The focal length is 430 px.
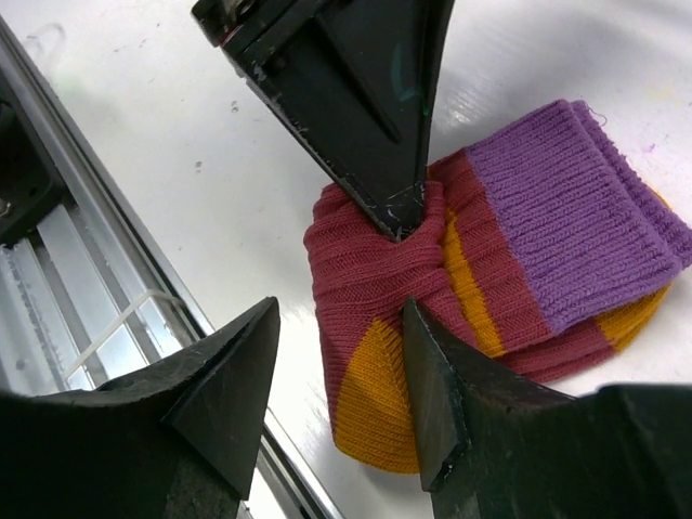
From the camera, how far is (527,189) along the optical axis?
0.488 ft

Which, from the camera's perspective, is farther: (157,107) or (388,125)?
(157,107)

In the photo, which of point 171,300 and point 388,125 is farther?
point 171,300

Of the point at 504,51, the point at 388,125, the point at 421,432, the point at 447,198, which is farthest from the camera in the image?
the point at 504,51

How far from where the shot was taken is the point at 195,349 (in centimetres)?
9.8

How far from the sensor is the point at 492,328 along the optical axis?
0.142m

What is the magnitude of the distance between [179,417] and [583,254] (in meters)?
0.127

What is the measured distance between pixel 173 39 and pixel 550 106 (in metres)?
0.254

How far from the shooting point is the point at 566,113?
0.492ft

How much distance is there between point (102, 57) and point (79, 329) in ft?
0.679

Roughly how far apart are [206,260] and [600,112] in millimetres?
192

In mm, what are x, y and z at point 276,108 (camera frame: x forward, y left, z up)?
(124, 20, 44)

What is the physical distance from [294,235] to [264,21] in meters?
0.107

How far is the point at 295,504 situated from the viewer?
161 mm

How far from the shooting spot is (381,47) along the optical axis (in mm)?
128

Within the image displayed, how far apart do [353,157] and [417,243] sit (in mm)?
37

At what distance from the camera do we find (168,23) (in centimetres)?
29.9

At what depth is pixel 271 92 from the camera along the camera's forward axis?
0.120 metres

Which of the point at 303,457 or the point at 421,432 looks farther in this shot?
the point at 303,457

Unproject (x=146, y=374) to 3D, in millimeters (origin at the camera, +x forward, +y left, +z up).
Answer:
(84, 39, -22)

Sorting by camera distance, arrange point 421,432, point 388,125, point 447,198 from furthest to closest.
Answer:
point 447,198
point 388,125
point 421,432

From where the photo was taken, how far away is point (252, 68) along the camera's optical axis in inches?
4.49

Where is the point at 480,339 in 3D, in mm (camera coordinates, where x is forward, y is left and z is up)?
(142, -45, -27)
